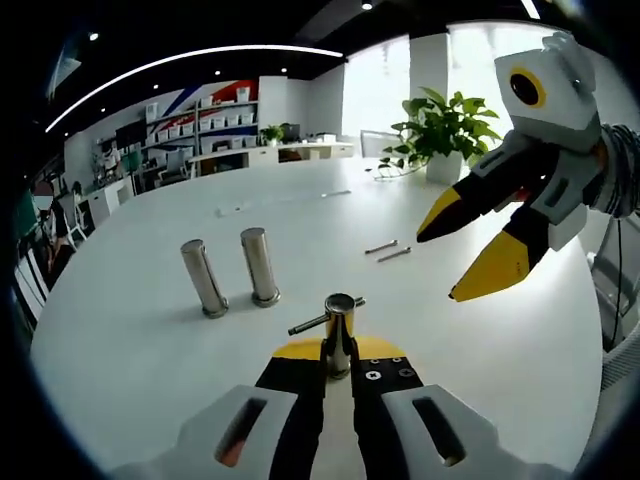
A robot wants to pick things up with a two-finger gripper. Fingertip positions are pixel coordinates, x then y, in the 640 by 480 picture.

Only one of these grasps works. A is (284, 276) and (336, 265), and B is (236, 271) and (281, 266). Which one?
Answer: B

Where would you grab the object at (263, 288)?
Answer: [[234, 272], [283, 262]]

